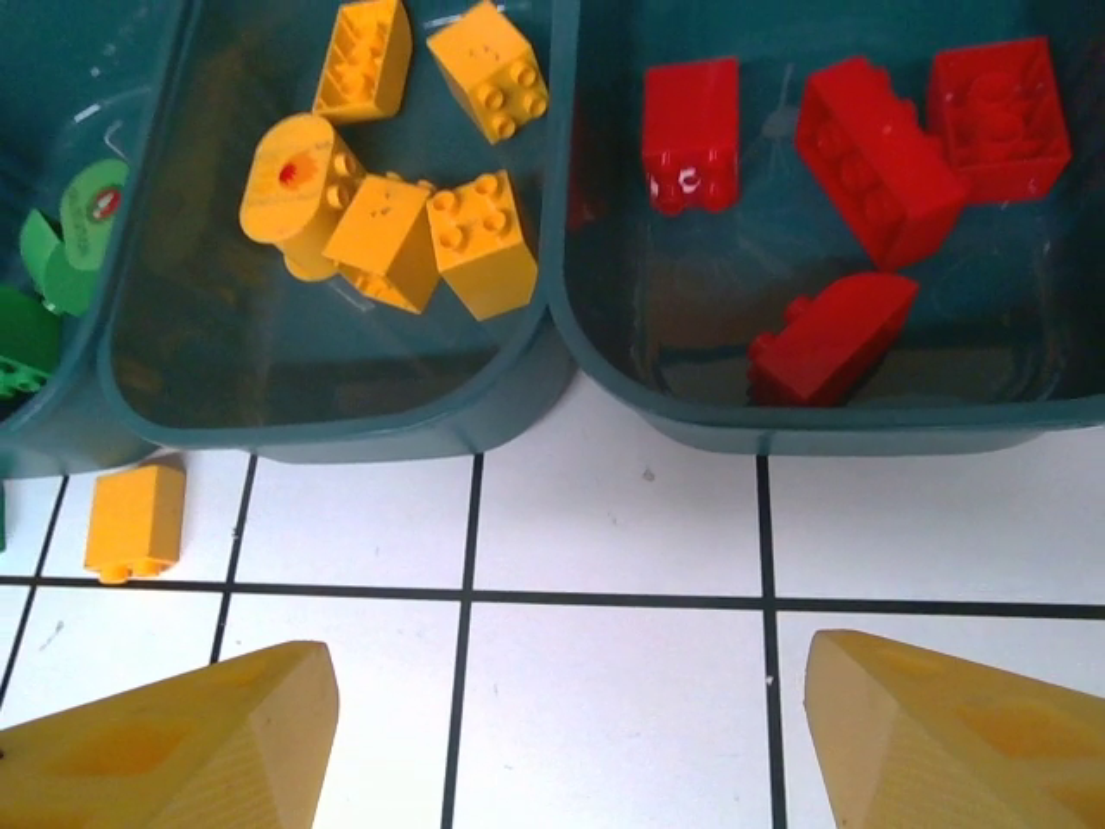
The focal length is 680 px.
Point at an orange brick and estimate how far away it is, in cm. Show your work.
Position in the image: (137, 524)
Edges: (131, 577), (138, 467)
Size in the image = sqrt((138 - 131)^2 + (577 - 467)^2) = 110 px
True size: about 4.4 cm
Depth = focal length * true size / size in the image = 680 * 4.4 / 110 = 27.2 cm
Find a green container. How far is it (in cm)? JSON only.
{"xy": [52, 456], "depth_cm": 25.6}
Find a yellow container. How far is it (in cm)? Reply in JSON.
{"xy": [347, 437], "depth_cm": 19.3}
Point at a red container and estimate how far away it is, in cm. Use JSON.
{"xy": [829, 430], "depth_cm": 15.5}
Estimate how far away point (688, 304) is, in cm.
24.2
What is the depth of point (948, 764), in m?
0.06
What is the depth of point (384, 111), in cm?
30.3
